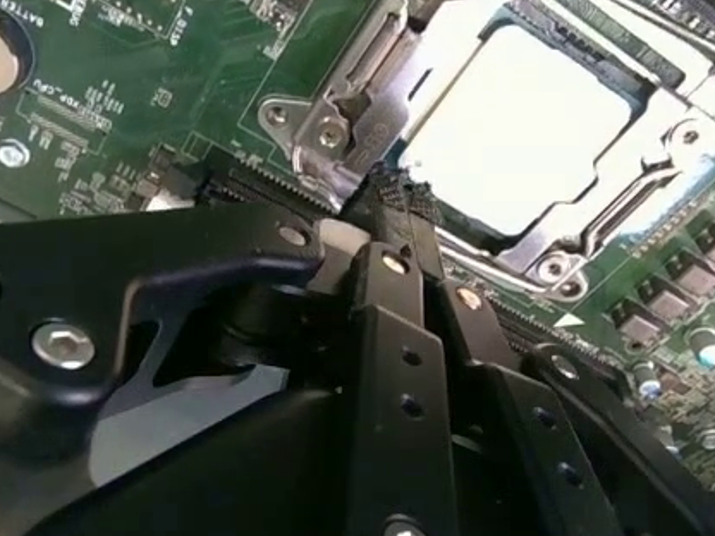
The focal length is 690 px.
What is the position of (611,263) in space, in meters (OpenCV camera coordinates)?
(0.069, -0.001, 0.186)

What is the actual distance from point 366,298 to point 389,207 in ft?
0.15

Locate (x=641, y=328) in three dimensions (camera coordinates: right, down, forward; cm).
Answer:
(7.9, 1.7, 19.2)

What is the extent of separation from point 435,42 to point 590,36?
0.110ft

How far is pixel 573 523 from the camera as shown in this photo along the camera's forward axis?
7.5 centimetres

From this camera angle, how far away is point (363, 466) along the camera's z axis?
0.228ft

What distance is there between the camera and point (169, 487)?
66 millimetres

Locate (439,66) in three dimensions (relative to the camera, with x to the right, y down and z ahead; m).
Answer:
(0.018, -0.044, 0.148)

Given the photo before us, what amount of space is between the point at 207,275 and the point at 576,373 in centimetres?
6.6

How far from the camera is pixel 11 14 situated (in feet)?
0.49

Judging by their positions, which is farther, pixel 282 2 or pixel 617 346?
pixel 617 346

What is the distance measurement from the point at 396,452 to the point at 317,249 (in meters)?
0.05

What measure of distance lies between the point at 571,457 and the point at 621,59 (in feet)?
0.31

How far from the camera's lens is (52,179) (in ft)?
0.58

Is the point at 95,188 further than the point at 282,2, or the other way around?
the point at 95,188

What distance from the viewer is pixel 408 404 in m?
0.08

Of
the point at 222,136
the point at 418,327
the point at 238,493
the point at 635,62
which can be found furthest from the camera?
the point at 222,136

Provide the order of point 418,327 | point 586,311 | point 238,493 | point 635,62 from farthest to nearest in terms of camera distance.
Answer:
point 586,311
point 635,62
point 418,327
point 238,493

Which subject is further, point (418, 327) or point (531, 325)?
point (531, 325)

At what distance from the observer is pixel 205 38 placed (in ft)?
0.50

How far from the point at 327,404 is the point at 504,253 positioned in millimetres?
103

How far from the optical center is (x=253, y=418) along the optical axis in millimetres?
80

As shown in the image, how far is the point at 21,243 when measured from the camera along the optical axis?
0.08m
